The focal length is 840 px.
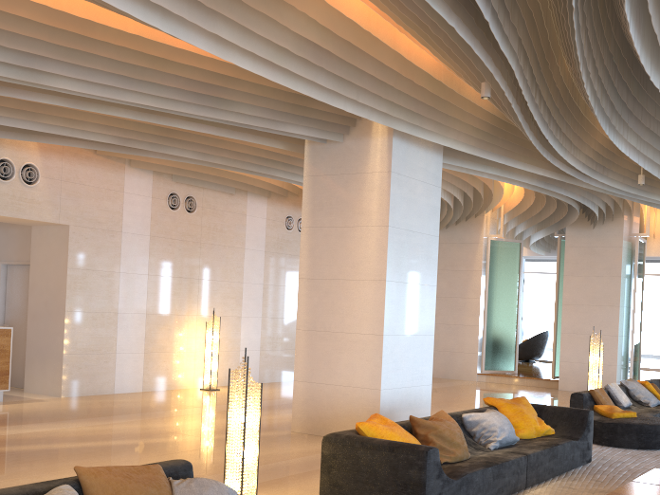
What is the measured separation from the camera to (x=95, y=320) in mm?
13222

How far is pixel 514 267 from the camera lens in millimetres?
19936

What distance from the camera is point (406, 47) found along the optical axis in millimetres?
8058

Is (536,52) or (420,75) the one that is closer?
(536,52)

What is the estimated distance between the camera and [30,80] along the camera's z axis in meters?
8.09

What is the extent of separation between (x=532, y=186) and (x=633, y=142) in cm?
320

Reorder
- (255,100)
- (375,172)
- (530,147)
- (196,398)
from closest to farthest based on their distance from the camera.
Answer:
(255,100)
(375,172)
(530,147)
(196,398)

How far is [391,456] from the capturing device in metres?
5.81

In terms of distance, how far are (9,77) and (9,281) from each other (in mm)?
6915

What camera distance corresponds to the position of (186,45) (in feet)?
27.0

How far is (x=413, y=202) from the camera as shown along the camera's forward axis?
33.2 feet

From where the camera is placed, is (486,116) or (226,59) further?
(486,116)

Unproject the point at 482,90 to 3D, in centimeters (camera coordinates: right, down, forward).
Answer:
(138, -142, 771)

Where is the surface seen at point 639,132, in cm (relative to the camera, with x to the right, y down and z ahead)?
(353, -131, 958)

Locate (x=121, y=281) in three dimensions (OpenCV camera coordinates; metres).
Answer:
(-3.35, 0.55, 13.67)

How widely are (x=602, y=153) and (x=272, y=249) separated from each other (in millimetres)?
7505

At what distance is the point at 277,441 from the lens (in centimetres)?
939

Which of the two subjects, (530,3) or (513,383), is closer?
(530,3)

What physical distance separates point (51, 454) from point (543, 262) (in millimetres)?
20744

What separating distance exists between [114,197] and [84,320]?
2018mm

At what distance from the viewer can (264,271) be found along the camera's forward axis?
16631 millimetres

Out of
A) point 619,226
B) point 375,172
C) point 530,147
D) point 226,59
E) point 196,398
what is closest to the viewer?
point 226,59

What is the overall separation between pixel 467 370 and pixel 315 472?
1242cm
